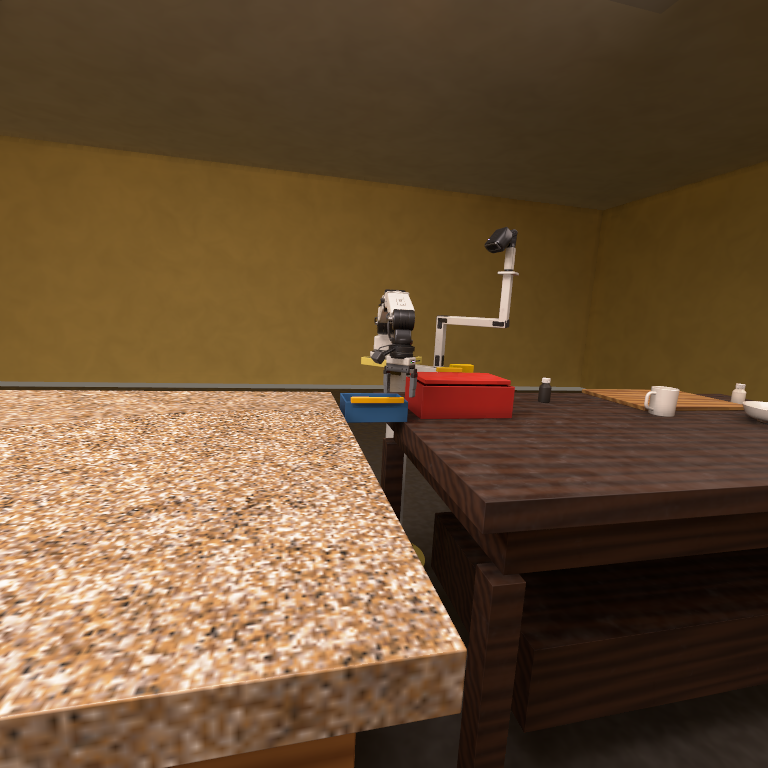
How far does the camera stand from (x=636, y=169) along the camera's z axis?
5312 millimetres

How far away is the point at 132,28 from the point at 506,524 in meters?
4.203

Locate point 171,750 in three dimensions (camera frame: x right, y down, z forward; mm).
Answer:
(-146, 252, 287)

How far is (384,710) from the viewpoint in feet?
1.055

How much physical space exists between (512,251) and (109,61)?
4.094 metres

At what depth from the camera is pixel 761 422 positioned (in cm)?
142.8

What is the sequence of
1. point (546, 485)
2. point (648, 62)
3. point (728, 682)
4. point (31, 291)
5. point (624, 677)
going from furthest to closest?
point (31, 291), point (648, 62), point (728, 682), point (624, 677), point (546, 485)

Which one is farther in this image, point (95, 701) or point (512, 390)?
point (512, 390)

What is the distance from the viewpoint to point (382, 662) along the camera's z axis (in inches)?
12.36

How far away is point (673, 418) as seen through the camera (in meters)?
1.426

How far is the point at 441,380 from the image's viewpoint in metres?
1.242

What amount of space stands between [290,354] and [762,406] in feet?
19.039

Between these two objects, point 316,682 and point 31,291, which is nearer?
point 316,682

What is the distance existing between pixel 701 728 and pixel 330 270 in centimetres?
615.9

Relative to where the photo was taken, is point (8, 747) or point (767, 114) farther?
point (767, 114)

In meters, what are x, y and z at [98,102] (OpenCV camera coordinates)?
(-2.896, -2.856, 4.239)

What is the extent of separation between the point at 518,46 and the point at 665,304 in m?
4.570

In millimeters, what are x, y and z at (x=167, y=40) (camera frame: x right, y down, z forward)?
(-1643, -2606, 3170)

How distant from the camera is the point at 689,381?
572.4 cm

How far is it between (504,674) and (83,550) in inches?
30.56

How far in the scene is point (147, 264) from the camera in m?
5.882

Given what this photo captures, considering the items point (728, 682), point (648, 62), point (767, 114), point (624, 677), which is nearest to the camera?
point (624, 677)

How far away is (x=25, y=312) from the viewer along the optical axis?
5.656 metres
